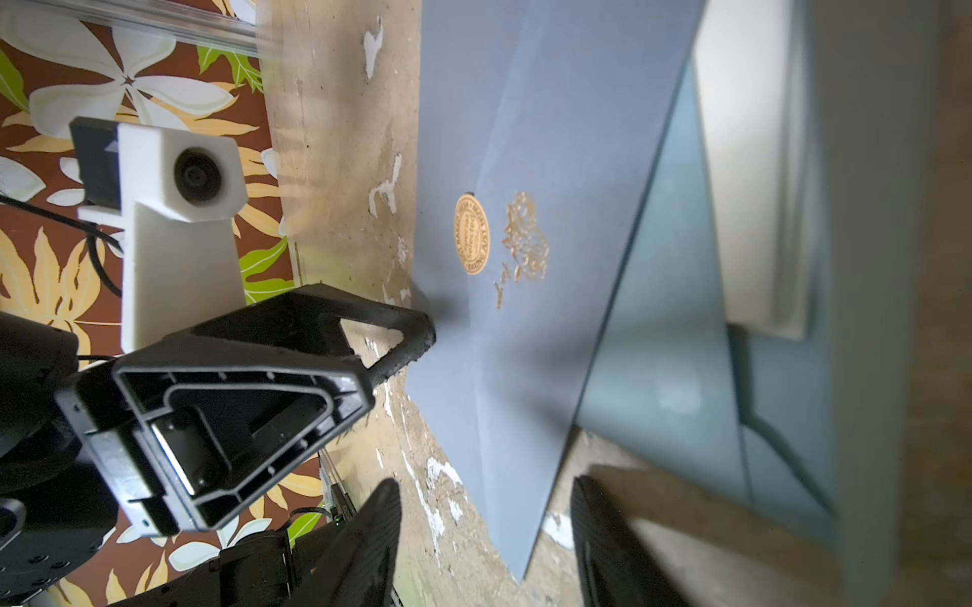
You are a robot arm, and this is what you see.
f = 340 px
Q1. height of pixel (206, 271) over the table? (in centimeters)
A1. about 8.5 cm

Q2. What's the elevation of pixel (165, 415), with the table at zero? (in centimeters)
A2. about 9.9 cm

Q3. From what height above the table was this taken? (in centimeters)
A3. about 6.9 cm

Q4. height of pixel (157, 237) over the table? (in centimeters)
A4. about 9.7 cm

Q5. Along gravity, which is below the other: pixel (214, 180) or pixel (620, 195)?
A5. pixel (620, 195)

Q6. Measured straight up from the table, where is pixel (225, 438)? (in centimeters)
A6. about 8.5 cm

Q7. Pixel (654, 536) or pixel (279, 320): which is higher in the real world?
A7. pixel (279, 320)

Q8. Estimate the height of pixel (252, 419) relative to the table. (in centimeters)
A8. about 7.6 cm

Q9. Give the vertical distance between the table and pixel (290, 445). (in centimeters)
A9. about 6.6 cm

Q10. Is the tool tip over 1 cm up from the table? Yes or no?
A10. yes

